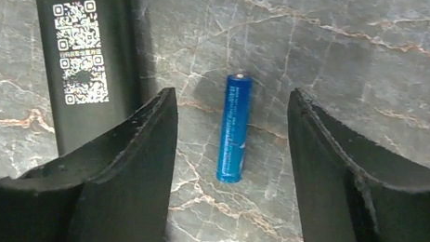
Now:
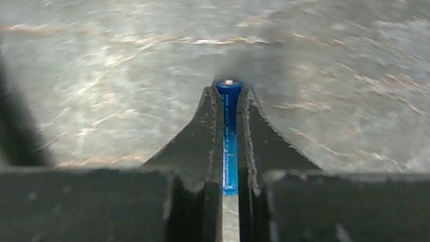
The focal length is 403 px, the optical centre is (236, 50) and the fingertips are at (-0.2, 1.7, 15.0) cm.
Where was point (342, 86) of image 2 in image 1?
out of view
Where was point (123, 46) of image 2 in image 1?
[254, 8]
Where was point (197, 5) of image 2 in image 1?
out of view
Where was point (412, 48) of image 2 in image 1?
out of view
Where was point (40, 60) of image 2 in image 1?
out of view
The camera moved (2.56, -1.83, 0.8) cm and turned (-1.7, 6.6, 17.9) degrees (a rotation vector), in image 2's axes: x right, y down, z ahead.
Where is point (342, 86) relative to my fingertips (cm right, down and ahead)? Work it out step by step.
Same point in image 1: out of view, so can't triangulate
Depth by eye ≈ 15.4 cm
Right of the camera = (x - centre x) × depth / focal length = (342 - 236) × 15.4 / 403 = 4.1 cm
Down from the camera = (y - centre y) × depth / focal length = (86 - 50) × 15.4 / 403 = 1.4 cm
From the fingertips = (right, down, depth) - fingertips = (4.1, 1.4, 15.4) - (-0.2, 1.7, 15.0) = (4.3, -0.3, 0.4) cm
If I closed now, would that point be between the fingertips? maybe
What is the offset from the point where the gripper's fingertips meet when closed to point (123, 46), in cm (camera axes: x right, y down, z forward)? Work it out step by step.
Same point in image 1: (254, 8)
Lens distortion: small
Corrected for the turn = (254, 8) rotated by (1.7, -6.6, -17.9) degrees = (192, 0)
Disparity in x = 192 - 123 = 69 px
Pixels from centre = 192 - 236 = -44 px
Depth = (focal length × move right - pixels from centre × move ahead) / disparity = (403 × 2.56 - (-44) × 0.8) / 69 = (1031.68 - (-35.2)) / 69 = 1066.88 / 69 = 15.5 cm
Right of the camera = (x - centre x) × depth / focal length = (123 - 236) × 15.5 / 403 = -4.3 cm
Down from the camera = (y - centre y) × depth / focal length = (46 - 50) × 15.5 / 403 = -0.2 cm
From the fingertips = (right, down, depth) - fingertips = (-4.3, -0.2, 15.5) - (-0.2, 1.7, 15.0) = (-4.1, -1.9, 0.5) cm
If I closed now, would that point be between the fingertips? no
